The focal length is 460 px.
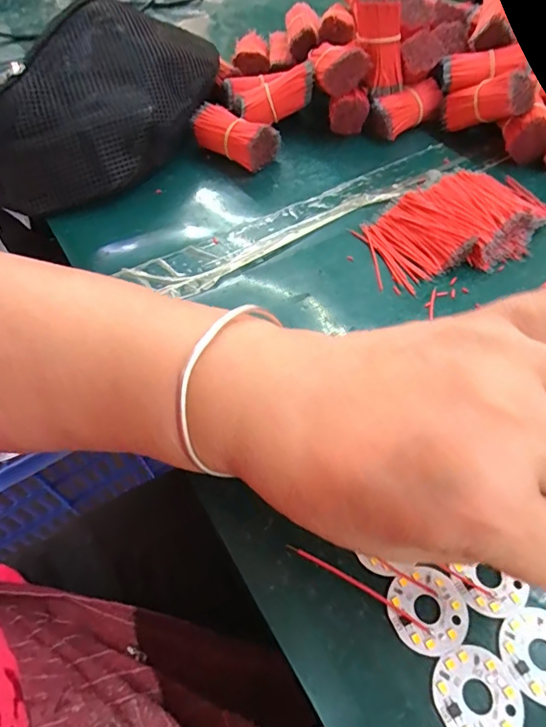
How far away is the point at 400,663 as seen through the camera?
0.184 meters

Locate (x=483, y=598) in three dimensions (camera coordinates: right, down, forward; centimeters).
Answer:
(8.6, 9.6, 19.4)

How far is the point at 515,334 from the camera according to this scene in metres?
0.147

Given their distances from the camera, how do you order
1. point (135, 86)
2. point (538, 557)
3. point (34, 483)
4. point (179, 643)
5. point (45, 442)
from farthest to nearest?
point (34, 483) → point (135, 86) → point (179, 643) → point (45, 442) → point (538, 557)

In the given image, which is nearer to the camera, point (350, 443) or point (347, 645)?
point (350, 443)

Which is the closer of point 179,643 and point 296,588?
point 296,588

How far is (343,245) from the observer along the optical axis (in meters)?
0.323

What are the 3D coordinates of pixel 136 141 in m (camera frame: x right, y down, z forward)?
(-0.106, -0.174, 0.354)

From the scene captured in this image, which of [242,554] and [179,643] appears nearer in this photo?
[242,554]

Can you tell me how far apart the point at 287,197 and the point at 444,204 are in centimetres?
11.7

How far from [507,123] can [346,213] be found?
0.547ft

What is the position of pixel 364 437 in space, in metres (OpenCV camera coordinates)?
(0.028, 0.022, 0.142)

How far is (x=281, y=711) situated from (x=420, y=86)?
48.7 cm

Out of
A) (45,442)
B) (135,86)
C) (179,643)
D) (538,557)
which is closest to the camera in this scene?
(538,557)

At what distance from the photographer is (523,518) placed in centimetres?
12.5

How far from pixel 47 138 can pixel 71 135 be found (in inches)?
0.78

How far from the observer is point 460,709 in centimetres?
17.4

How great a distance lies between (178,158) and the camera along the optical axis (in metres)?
0.385

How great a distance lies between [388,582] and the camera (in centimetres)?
20.0

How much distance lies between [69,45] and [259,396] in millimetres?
351

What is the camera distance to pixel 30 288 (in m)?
0.207

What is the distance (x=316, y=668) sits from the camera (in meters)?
0.186
